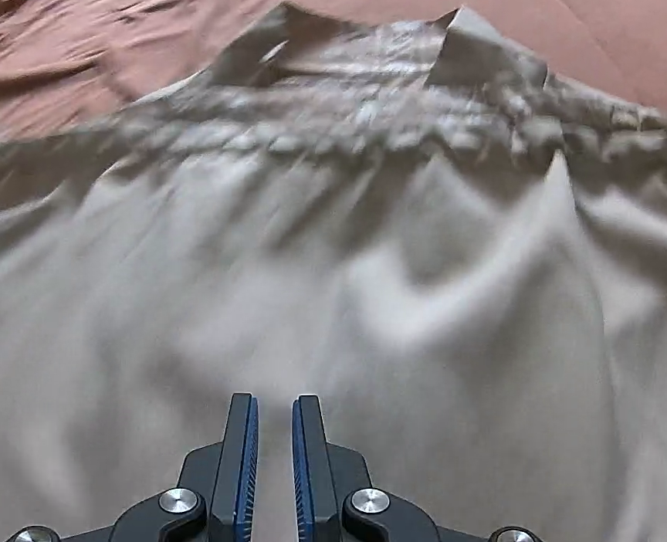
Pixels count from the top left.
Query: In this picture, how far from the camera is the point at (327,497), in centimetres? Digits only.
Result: 8.1
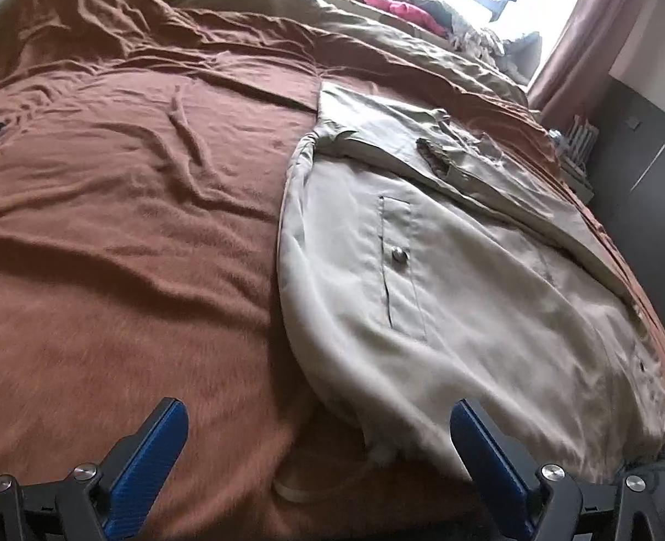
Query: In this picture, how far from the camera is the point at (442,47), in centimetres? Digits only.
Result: 141.3
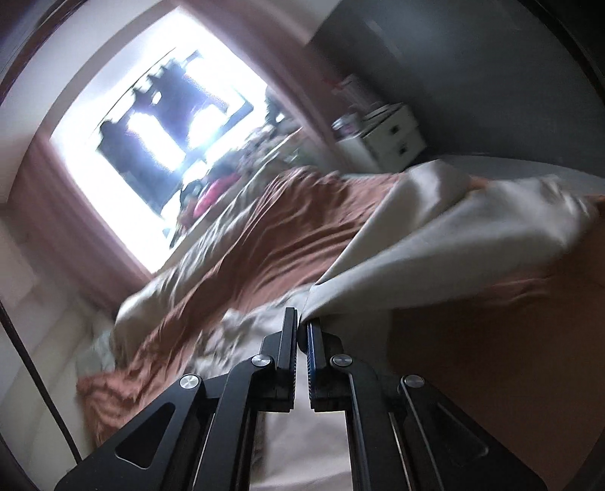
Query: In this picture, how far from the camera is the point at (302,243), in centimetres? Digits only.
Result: 55.7
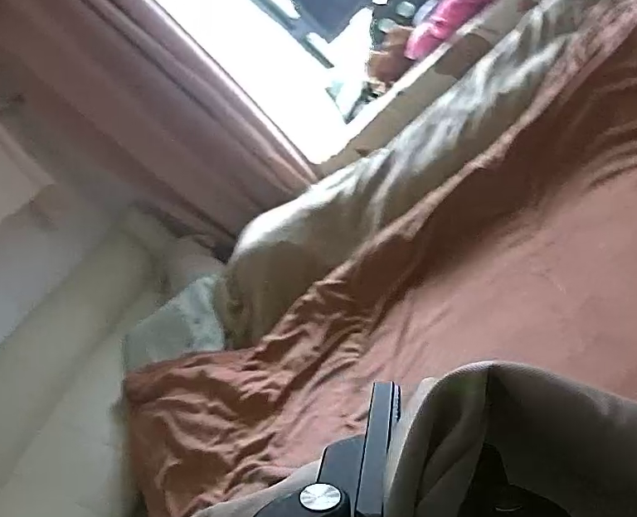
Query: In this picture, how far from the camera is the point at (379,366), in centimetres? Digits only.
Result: 77.3
